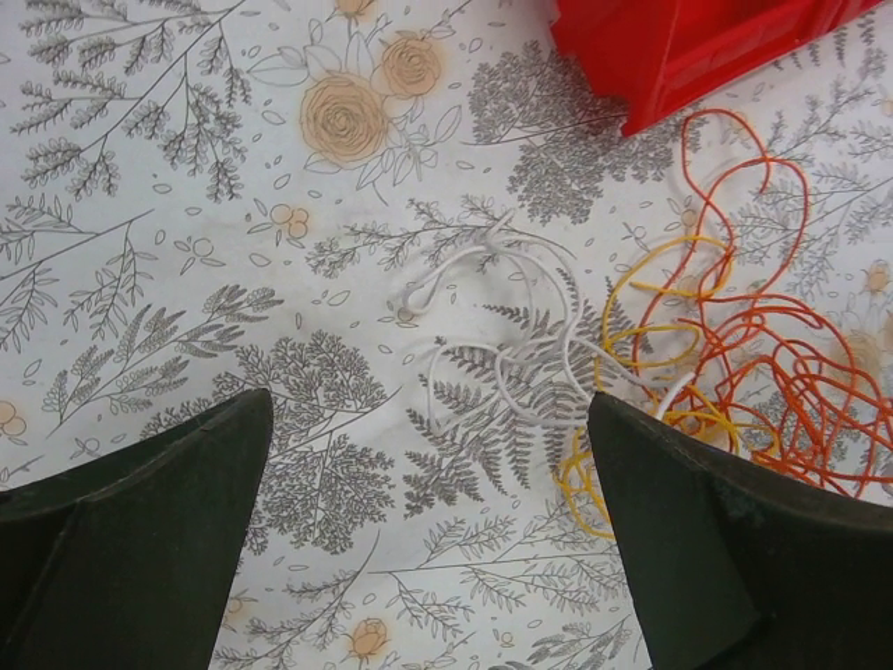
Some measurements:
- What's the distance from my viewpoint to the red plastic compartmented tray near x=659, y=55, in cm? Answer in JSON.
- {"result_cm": 21.7}
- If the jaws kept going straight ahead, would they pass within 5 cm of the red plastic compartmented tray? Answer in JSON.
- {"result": false}
